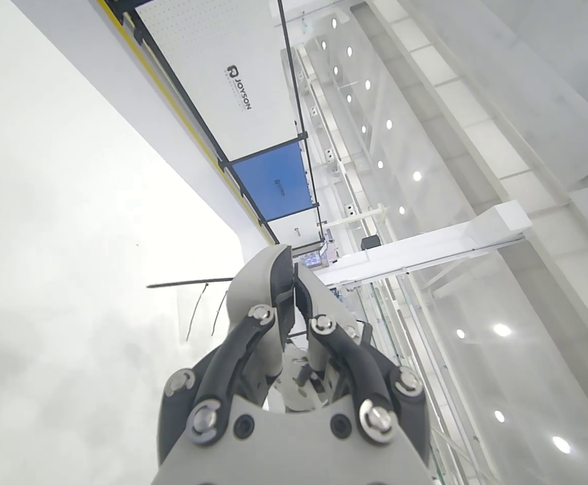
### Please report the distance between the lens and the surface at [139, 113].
138.6 centimetres.

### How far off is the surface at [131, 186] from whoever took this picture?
Somewhere near 35.9 centimetres.

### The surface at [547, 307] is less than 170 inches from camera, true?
yes

